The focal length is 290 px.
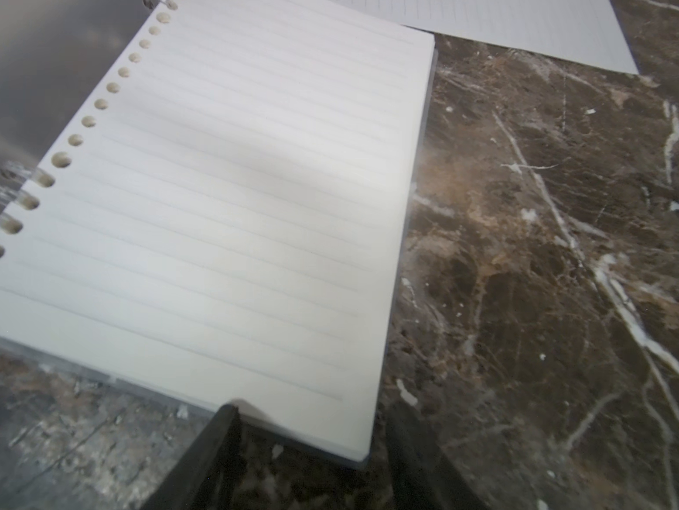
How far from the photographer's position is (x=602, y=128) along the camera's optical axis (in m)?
0.189

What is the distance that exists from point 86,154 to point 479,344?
0.580 ft

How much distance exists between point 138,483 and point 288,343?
5.9 centimetres

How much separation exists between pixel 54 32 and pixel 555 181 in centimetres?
26.3

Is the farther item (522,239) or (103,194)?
(522,239)

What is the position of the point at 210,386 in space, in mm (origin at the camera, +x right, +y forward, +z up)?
(-43, 95, -41)

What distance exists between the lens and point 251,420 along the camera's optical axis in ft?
0.313

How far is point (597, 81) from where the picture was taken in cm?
20.5

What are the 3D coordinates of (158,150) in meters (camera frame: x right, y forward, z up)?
(-0.078, 0.119, 0.042)

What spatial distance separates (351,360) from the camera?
109 mm

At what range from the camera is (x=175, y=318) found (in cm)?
9.9

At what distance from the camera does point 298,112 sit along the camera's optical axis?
0.142m

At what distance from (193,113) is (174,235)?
5.7cm

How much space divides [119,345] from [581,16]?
34.4 cm

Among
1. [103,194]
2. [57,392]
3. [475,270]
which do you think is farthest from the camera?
[475,270]

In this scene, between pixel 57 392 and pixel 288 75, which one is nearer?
pixel 57 392

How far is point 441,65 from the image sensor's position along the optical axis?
7.11 inches

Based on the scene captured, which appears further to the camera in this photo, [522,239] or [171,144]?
[522,239]

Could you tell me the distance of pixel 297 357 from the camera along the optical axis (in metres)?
0.105

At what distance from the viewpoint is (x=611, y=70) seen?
0.213 m

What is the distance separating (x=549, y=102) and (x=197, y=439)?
0.238 metres

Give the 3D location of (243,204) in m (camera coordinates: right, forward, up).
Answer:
(-0.040, 0.119, 0.020)

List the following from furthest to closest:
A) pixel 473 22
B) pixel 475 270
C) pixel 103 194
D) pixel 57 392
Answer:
pixel 473 22, pixel 475 270, pixel 103 194, pixel 57 392
